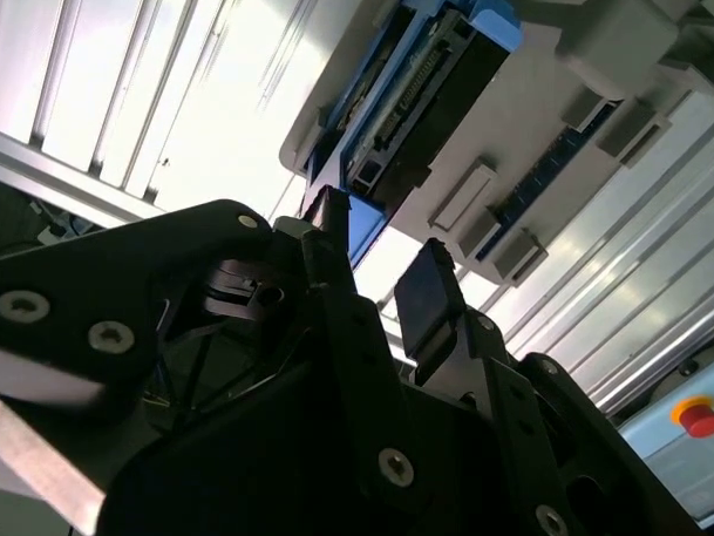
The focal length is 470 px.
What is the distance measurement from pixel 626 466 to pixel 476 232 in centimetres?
25.3

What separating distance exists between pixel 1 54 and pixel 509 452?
35.8 centimetres

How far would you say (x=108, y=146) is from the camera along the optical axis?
1.032 feet

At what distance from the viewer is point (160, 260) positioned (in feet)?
0.284

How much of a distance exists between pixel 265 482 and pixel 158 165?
306mm

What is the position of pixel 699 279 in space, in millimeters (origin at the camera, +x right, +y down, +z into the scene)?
(289, 10, 393)

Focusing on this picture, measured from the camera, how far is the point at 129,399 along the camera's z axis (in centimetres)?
6.6

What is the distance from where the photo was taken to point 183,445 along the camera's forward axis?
0.209 ft

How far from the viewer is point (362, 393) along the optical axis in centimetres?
7.6

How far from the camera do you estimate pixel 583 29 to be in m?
0.159

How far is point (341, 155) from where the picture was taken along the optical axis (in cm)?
19.5

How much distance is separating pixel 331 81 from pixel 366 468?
0.898 feet

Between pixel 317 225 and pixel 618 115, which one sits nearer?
pixel 317 225

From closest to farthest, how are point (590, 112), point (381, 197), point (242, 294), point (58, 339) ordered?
point (58, 339), point (242, 294), point (381, 197), point (590, 112)

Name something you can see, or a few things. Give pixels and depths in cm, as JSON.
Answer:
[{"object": "disk", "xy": [427, 100], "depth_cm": 15.6}]

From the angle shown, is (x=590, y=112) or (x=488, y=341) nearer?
(x=488, y=341)

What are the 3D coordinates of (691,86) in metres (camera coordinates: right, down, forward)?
(0.198, -0.108, 0.275)

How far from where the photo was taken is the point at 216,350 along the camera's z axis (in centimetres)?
144.4
